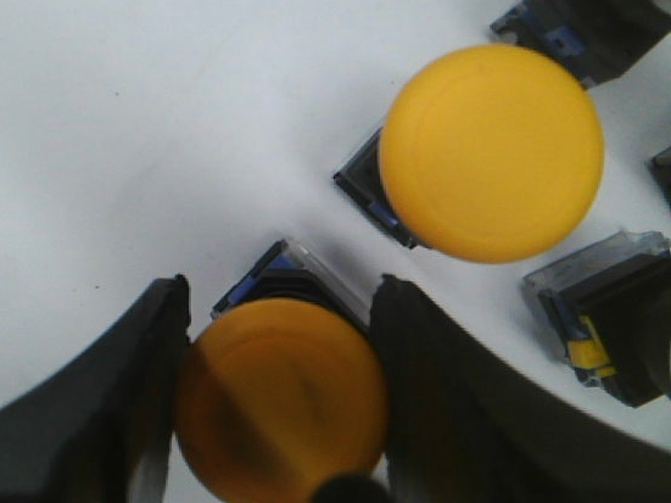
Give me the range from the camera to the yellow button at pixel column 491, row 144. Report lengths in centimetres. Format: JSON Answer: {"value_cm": 10.2}
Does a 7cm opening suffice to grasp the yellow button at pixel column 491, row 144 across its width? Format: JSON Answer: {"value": true}
